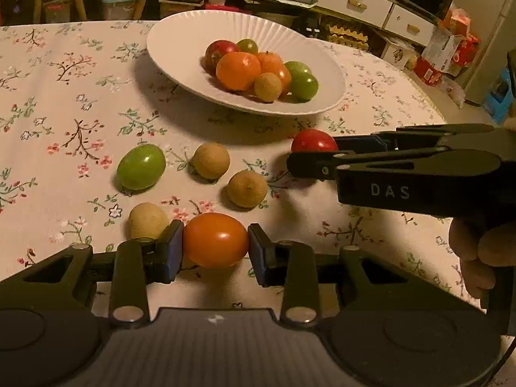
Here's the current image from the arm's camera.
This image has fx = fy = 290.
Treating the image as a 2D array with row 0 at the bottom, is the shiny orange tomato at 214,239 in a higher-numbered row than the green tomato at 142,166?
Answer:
no
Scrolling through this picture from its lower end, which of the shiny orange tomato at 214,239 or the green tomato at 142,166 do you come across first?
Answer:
the shiny orange tomato
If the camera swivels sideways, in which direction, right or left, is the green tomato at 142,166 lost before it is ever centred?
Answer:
right
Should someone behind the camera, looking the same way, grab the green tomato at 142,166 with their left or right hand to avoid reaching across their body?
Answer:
left
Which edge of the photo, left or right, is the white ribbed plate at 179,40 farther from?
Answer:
right
